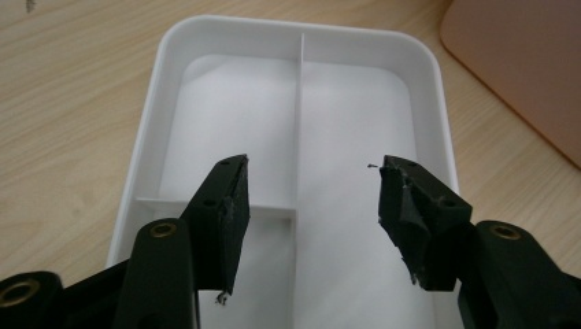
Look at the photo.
Question: The surface at column 143, row 99 or the surface at column 73, row 225, which one's closer?
Answer: Between the surface at column 73, row 225 and the surface at column 143, row 99, the one more in the foreground is the surface at column 73, row 225.

Question: is the tray at column 302, row 89 closer than 29 cm to the camera
Yes or no?
Answer: Yes.

Question: Nearer to camera: the surface at column 559, row 66, or the surface at column 481, row 269?
Answer: Between the surface at column 559, row 66 and the surface at column 481, row 269, the one closer to the camera is the surface at column 481, row 269.

Question: Report the depth value at the surface at column 189, row 162. [cm]
Answer: The photo places the surface at column 189, row 162 at a depth of 17.1 cm.

Question: Checking: how far is the surface at column 292, row 183 from my camera right now (cm)?
Answer: The estimated depth of the surface at column 292, row 183 from the camera is 17.0 cm.

Question: Let me know the depth of the surface at column 96, row 314. [cm]
Answer: The photo places the surface at column 96, row 314 at a depth of 6.2 cm.

